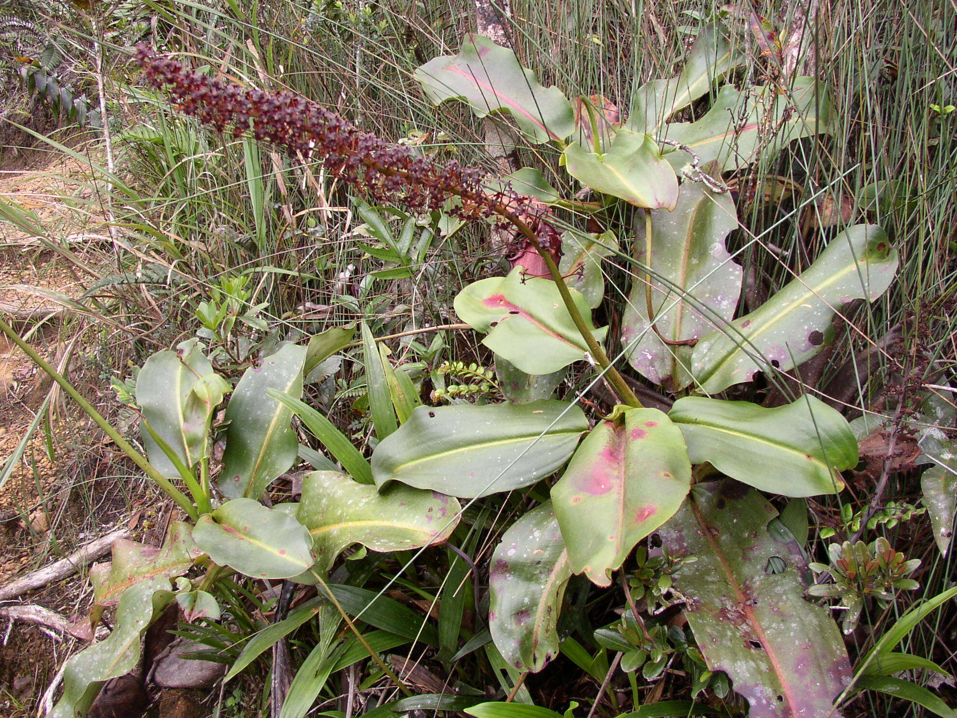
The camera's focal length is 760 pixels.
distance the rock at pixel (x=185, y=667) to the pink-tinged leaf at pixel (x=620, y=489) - 493 millimeters
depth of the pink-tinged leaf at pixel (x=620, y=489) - 550 millimeters
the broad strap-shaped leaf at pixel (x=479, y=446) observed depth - 646 millimeters
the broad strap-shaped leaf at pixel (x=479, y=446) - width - 76 millimeters
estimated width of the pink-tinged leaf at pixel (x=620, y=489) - 81 millimeters
